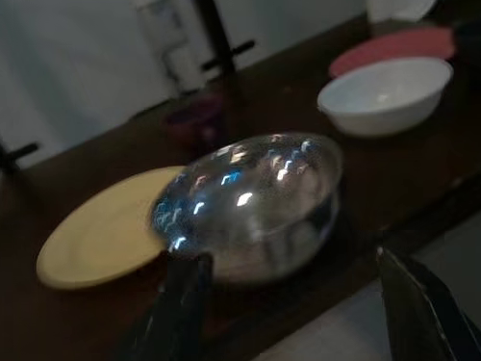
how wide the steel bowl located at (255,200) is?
Maybe 18.6 centimetres.
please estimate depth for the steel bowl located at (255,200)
Somewhere near 39.1 centimetres.
